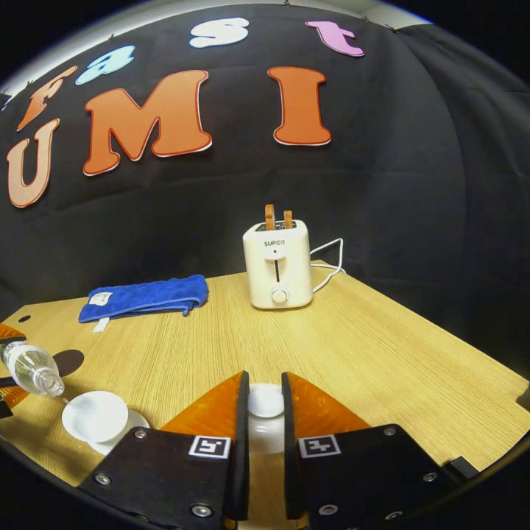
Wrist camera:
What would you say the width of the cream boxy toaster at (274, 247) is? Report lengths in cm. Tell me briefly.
Best guess: 12.3 cm.
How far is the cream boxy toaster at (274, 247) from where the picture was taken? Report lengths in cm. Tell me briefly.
Depth: 42.7 cm.
